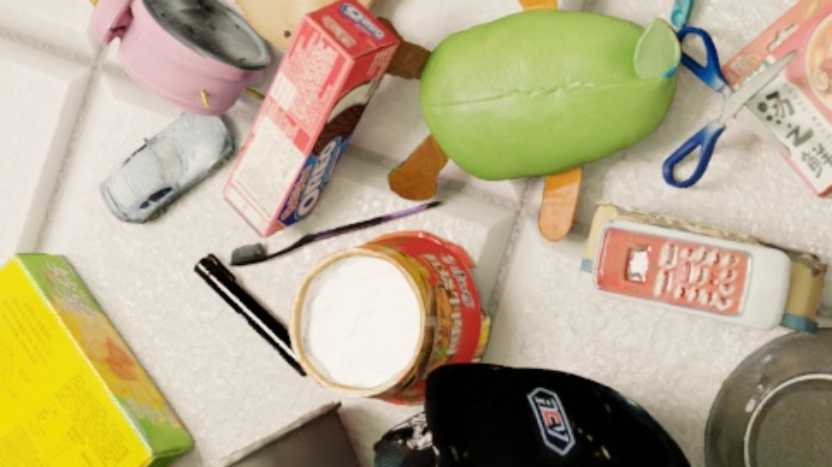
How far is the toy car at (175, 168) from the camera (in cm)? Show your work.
Endpoints: (110, 213), (226, 120)
Real size ≈ 12.2 cm
Size in pixels = sqrt((226 - 110)^2 + (213 - 120)^2) = 149 px
Focal length ≈ 1580 px
Depth = focal length * real size / size in pixels = 1580 * 12.2 / 149 = 129.4 cm
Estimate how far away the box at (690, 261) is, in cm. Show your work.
Endpoints: (586, 242), (822, 297)
Real size ≈ 17.4 cm
Size in pixels = sqrt((822 - 586)^2 + (297 - 242)^2) = 242 px
Depth = focal length * real size / size in pixels = 1580 * 17.4 / 242 = 113.6 cm
